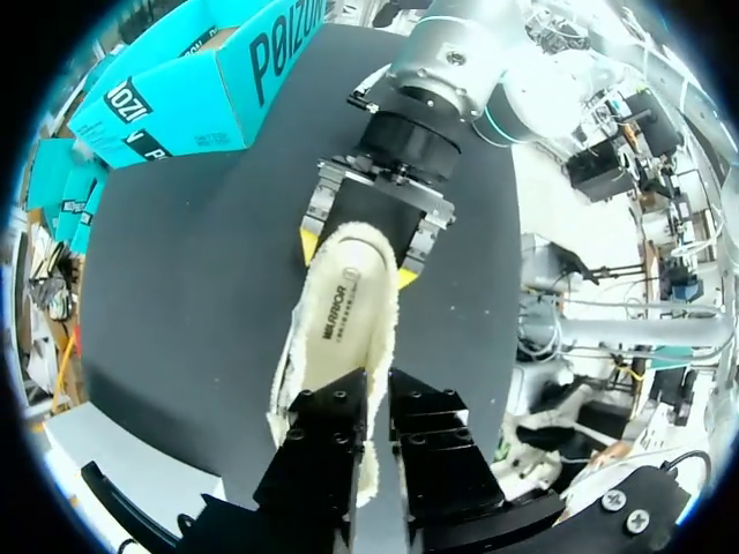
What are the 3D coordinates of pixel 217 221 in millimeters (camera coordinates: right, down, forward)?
(-177, -70, 224)

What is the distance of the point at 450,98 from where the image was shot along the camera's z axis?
0.503 ft

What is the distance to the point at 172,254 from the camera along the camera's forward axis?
206 mm

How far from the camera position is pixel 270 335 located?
0.230 metres

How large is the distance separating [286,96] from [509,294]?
425 mm

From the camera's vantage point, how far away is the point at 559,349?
2.710ft

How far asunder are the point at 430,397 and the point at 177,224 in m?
0.305

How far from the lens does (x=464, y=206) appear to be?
0.301 m

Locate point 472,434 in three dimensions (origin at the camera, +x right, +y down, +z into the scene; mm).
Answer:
(136, 214, 280)

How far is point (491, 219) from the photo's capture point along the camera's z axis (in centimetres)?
31.2

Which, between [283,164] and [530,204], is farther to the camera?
[530,204]

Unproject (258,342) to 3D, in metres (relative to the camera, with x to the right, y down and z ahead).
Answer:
(-0.122, 0.060, 0.226)

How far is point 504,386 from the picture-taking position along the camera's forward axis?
0.298 m

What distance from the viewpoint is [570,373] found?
0.880m

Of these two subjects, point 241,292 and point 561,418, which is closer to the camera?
point 241,292

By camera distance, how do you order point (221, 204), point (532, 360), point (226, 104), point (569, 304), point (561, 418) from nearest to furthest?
1. point (226, 104)
2. point (221, 204)
3. point (532, 360)
4. point (569, 304)
5. point (561, 418)

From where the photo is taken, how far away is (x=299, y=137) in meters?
0.253

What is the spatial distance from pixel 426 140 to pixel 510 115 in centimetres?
19.8

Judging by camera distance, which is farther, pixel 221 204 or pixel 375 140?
pixel 221 204

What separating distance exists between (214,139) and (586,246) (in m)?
2.370

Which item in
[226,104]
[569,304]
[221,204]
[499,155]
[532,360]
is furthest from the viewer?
[569,304]

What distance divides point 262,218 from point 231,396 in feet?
0.649

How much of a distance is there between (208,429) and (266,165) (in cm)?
32.1
